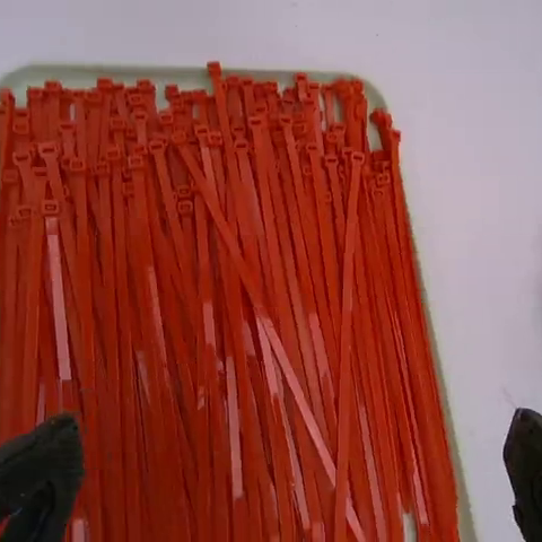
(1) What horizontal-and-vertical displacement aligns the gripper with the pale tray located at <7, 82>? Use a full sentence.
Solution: The sideways and vertical offset from the gripper's axis to the pale tray located at <7, 82> is 17.9 cm left and 6.0 cm up.
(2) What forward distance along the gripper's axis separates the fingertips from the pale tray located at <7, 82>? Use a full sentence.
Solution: The gripper's remaining advance to be level with the pale tray located at <7, 82> is 22.8 cm.
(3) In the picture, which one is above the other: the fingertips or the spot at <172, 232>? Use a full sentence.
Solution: The spot at <172, 232> appears above the fingertips in the picture.
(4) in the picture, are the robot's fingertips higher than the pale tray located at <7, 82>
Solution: No.
